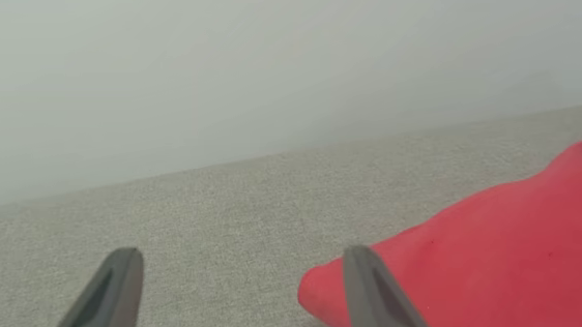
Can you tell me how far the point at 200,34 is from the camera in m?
0.55

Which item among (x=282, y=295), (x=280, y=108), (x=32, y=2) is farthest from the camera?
(x=280, y=108)

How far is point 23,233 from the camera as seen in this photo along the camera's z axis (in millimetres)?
343

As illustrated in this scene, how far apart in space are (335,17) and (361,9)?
30 millimetres

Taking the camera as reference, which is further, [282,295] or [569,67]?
[569,67]

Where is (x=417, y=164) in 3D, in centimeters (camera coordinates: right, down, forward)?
(9.4, 0.1, 38.6)

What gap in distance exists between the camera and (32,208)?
0.38m

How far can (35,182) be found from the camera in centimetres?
57.4

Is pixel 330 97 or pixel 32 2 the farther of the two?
pixel 330 97

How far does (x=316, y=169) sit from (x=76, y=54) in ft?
0.98

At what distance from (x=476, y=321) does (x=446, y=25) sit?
1.655ft

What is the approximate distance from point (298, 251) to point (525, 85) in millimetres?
492

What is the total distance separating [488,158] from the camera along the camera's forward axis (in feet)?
1.25

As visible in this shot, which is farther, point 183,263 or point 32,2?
point 32,2

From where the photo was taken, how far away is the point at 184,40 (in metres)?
0.55

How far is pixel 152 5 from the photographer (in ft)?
1.73

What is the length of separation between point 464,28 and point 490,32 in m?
0.04

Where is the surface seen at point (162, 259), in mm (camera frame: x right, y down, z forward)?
(-77, 57, 296)

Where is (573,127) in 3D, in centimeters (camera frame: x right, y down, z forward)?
(22.7, -2.8, 42.5)

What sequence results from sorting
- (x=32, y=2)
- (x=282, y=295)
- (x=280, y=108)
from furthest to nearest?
(x=280, y=108) > (x=32, y=2) > (x=282, y=295)

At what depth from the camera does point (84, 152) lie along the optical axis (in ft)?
1.88

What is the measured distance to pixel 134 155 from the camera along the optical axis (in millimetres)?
586
